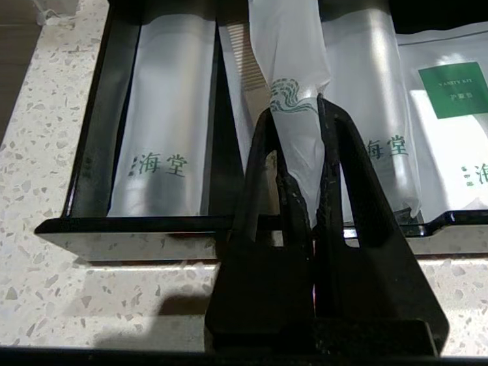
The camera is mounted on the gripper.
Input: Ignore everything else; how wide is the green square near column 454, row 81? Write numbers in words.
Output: one inch
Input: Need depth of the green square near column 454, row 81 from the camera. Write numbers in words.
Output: eight inches
